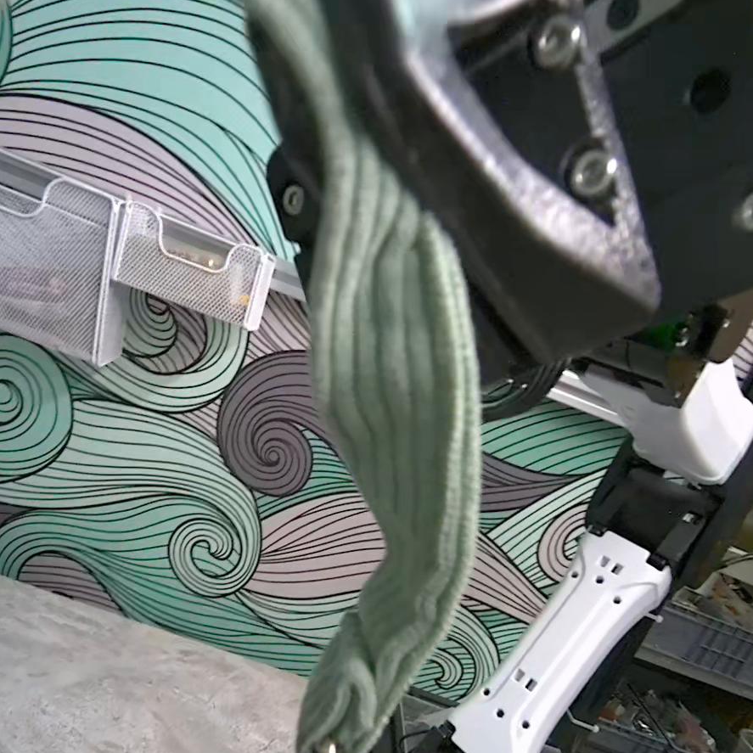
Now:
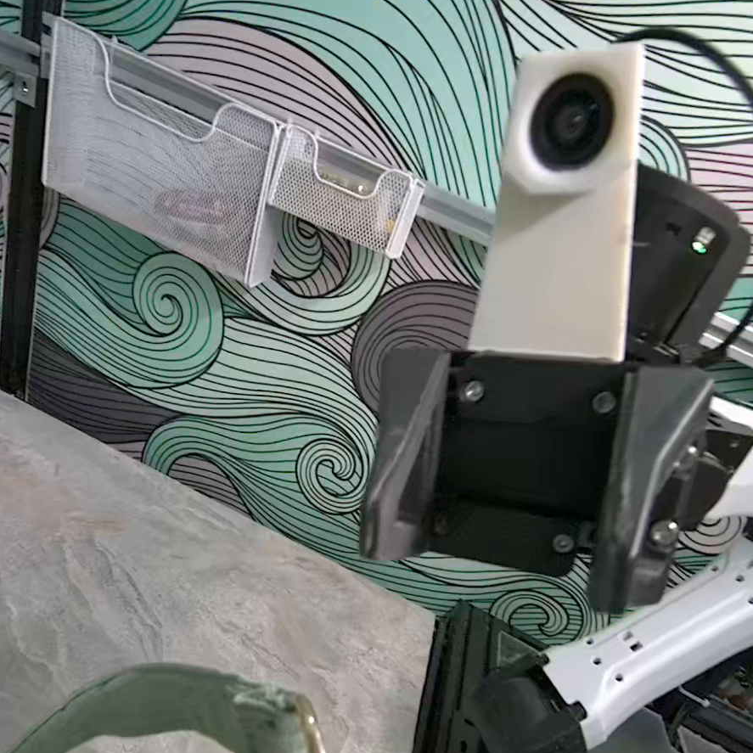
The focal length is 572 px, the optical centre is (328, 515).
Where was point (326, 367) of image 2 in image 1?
[191, 444]
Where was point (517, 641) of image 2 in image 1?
[417, 700]
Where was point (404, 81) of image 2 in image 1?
[242, 162]
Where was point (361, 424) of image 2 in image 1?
[235, 499]
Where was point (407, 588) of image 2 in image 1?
[301, 664]
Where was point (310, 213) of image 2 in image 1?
[159, 288]
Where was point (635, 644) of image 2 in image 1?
[529, 682]
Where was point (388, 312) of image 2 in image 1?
[250, 385]
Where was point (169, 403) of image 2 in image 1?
[13, 498]
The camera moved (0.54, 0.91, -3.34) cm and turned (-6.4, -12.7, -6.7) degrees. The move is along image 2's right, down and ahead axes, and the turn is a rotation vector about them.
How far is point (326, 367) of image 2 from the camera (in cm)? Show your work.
Match in image 1: (191, 444)
Lens distortion: small, but non-square pixels can throw off triangulation
Depth: about 73.6 cm
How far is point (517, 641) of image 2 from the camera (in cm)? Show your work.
Match in image 1: (417, 700)
Lens distortion: small, but non-square pixels can throw off triangulation
Depth: about 76.3 cm
